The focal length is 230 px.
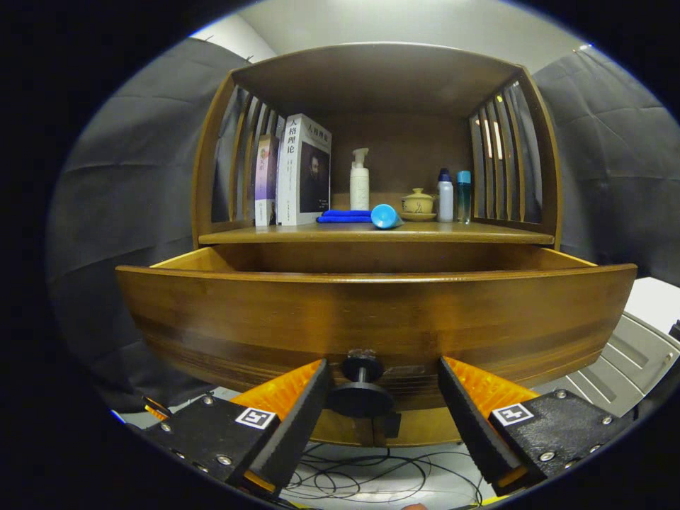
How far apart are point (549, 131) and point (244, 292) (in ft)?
1.392

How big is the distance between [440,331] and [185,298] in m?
0.199

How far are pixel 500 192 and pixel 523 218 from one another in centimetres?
11.3

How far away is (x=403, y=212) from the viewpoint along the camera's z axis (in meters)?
0.504

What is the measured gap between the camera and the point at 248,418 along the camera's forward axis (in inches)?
2.57

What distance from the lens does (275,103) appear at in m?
0.471

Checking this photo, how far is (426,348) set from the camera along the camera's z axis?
0.135 m

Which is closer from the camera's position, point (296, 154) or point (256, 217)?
point (296, 154)

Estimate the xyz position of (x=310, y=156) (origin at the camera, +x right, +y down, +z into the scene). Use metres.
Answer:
(-0.071, -0.243, 0.462)

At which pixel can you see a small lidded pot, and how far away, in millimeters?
(418, 203), 471 millimeters

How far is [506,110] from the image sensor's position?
0.277m

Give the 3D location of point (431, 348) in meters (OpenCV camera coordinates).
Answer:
(0.059, 0.073, 0.135)

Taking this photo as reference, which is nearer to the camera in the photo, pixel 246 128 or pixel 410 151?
pixel 246 128

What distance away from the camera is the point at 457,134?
1.725 feet

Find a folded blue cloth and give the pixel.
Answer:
(343, 218)

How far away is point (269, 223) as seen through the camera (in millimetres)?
502

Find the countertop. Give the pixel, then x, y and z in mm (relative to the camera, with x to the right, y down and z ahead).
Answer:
(373,232), at (39, -31, 273)

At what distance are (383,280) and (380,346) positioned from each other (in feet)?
0.176

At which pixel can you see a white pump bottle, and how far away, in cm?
(360, 180), 50.8 cm

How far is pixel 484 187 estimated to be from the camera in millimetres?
457

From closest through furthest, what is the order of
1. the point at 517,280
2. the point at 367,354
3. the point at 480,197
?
the point at 517,280
the point at 367,354
the point at 480,197
